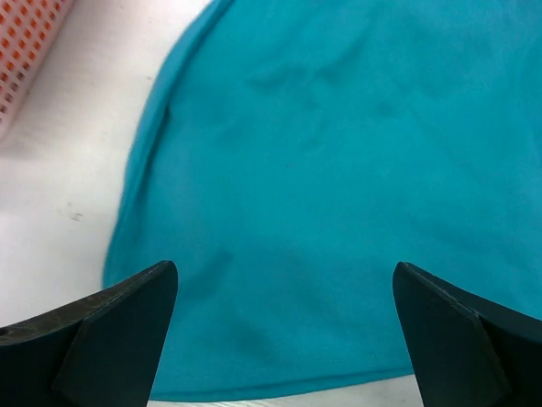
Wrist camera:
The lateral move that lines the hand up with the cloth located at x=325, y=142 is 3.2 cm to the right.
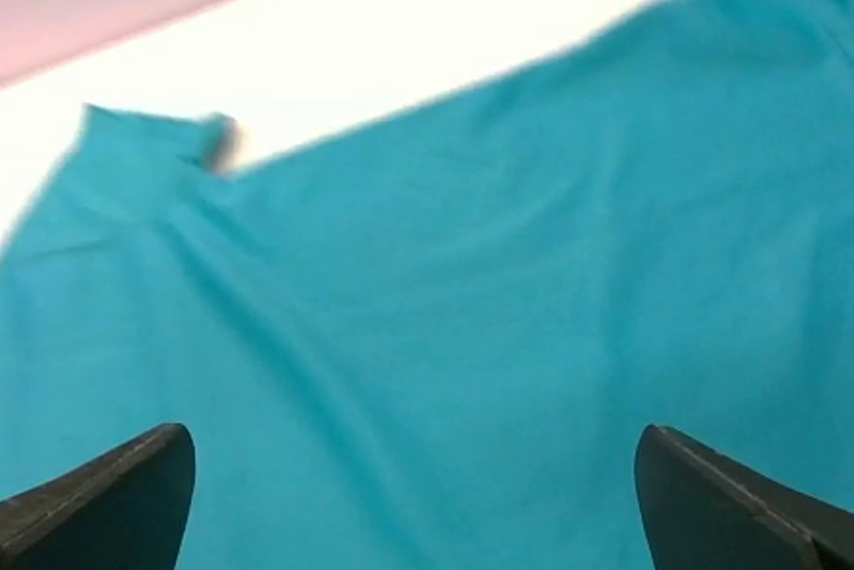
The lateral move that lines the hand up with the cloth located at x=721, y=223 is 14.5 cm to the right.
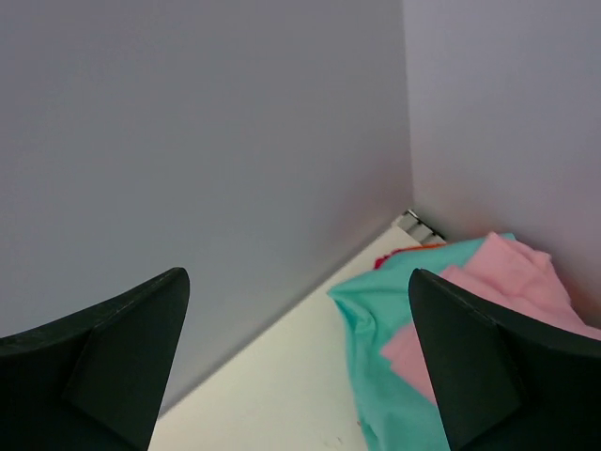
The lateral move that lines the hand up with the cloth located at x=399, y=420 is 10.6 cm to the right.
